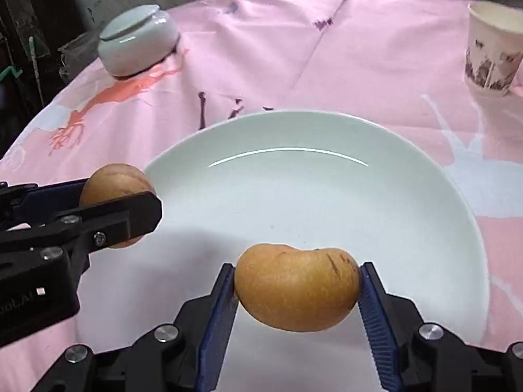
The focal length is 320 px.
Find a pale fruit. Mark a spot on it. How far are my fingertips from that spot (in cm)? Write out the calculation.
Where the fingertips would meet: at (302, 279), depth ≈ 12.9 cm
Pale fruit: at (299, 291), depth ≈ 9.8 cm
Forward = object depth − fingertip depth = 9.8 − 12.9 = -3.1 cm
Right of the fingertips ≈ -0.1 cm
Down from the fingertips ≈ -0.5 cm
Straight-line distance = √(forward² + right² + down²) = √((-3.1)² + (-0.1)² + (-0.5)²) = 3.1 cm
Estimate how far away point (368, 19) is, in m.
0.410
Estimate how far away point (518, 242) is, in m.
0.179
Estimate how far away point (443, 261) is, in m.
0.172
